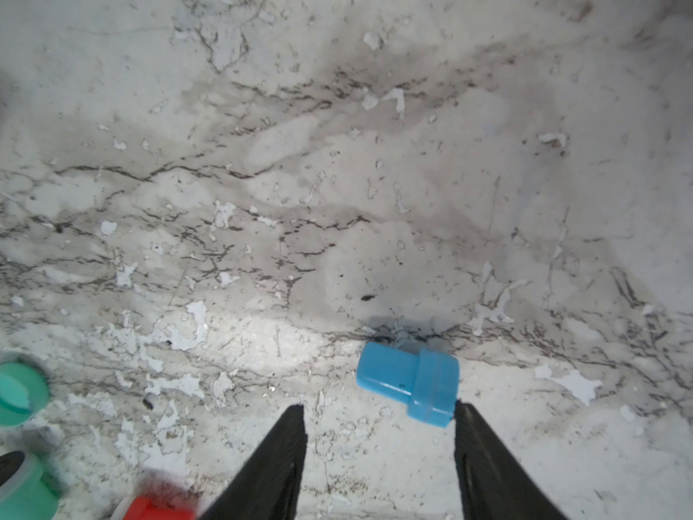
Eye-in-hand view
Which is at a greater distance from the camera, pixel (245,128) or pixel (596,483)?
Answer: Pixel (596,483).
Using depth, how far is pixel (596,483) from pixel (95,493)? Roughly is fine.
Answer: 261 mm.
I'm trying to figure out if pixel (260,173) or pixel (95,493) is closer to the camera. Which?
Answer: Pixel (260,173).
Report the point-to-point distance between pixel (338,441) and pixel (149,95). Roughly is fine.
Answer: 160 mm.
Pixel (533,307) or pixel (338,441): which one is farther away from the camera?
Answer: Pixel (338,441).
